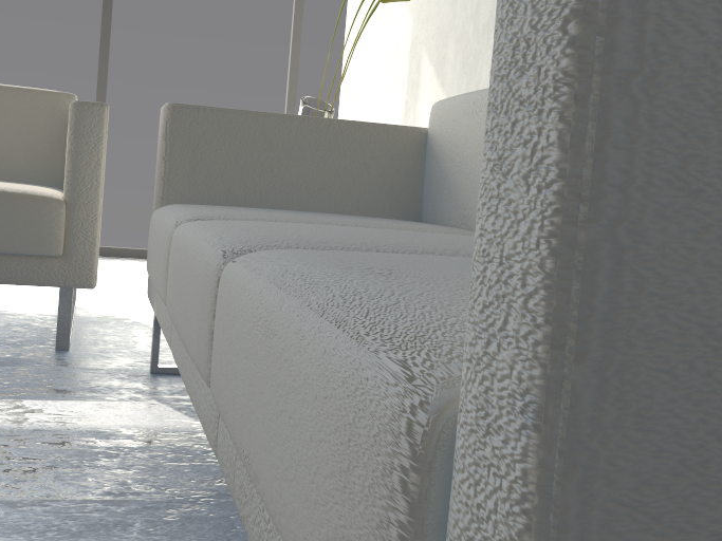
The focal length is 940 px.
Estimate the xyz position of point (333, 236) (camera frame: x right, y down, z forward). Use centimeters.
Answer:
(-3, -4, 108)

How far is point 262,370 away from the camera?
2.01 ft

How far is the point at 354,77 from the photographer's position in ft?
12.0

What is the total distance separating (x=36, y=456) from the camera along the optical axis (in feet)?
4.54

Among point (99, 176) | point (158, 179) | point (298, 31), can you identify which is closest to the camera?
point (158, 179)

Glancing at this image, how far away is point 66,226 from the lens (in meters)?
2.16

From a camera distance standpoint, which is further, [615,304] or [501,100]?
[501,100]

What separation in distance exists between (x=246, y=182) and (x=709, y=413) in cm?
180

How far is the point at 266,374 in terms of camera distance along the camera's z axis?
597 mm

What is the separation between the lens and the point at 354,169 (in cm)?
210

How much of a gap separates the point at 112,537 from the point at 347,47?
9.68 feet

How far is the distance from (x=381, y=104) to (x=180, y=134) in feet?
4.63

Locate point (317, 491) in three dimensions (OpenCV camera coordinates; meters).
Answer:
(-0.02, 0.11, 0.46)

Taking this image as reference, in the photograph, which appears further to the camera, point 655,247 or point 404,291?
point 404,291

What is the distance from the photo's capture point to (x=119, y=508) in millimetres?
1205

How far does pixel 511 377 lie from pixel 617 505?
0.16 feet

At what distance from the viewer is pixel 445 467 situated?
36 cm

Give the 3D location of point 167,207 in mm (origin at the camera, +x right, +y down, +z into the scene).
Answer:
(-372, -121, 1786)

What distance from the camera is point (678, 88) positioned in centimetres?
28

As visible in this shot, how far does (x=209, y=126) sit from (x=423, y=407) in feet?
5.62

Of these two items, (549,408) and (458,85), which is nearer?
(549,408)

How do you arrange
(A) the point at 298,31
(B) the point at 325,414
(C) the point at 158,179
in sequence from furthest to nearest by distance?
(A) the point at 298,31 > (C) the point at 158,179 > (B) the point at 325,414

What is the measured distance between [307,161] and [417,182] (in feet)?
0.86
